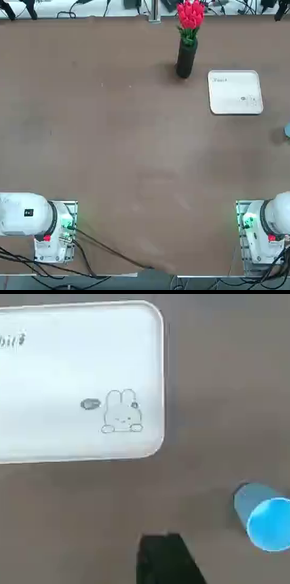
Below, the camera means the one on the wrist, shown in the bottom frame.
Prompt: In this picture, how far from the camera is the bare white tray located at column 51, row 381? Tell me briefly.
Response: 56.3 cm.

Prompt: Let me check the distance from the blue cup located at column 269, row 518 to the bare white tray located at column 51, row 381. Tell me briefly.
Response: Straight line: 34.7 cm.

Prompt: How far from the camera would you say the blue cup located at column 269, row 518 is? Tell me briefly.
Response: Around 57.6 cm.

